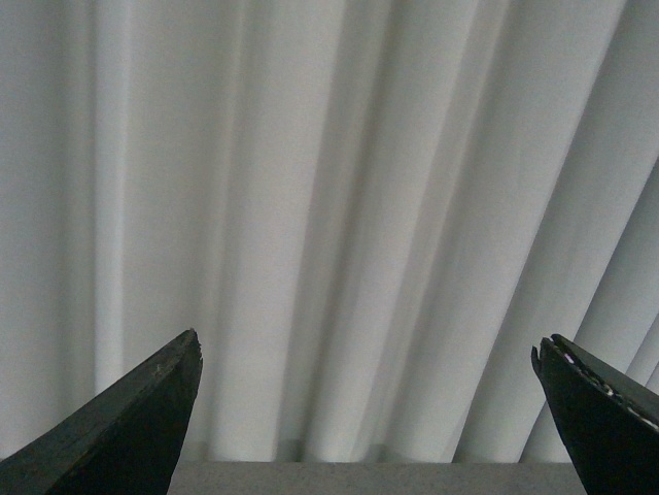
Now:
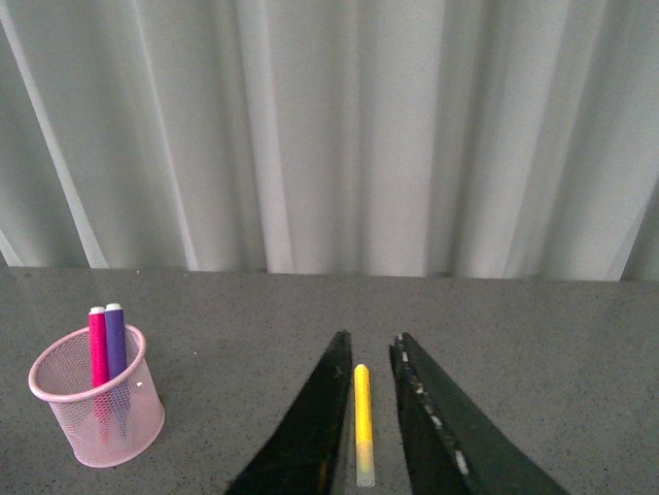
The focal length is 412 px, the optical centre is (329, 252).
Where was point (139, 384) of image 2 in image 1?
out of view
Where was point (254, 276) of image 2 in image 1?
hidden
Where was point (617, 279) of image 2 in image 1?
[449, 461]
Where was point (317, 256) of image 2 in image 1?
hidden
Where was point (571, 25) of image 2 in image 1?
[412, 257]
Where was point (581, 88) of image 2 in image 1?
[420, 300]
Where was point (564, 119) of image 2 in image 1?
[407, 324]
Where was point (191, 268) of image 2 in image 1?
out of view
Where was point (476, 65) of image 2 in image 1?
[332, 272]
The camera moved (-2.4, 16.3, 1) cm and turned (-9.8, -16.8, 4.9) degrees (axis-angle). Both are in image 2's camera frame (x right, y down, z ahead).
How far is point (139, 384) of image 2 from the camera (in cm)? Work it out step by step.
In image 1: out of view, so can't triangulate
Depth by eye ≈ 34.9 cm
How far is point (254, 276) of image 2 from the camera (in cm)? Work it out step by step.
In image 1: hidden, so can't triangulate
Depth by eye ≈ 63.9 cm
